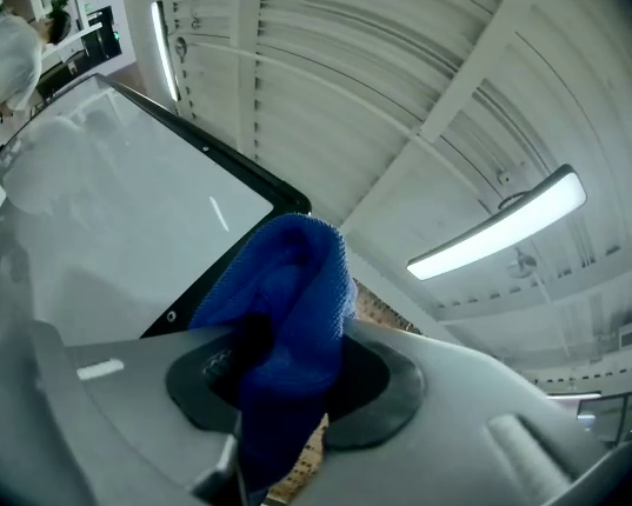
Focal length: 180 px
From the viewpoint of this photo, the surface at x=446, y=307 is 6 ft away.
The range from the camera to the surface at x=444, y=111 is 2 ft.
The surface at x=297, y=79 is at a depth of 3 ft.
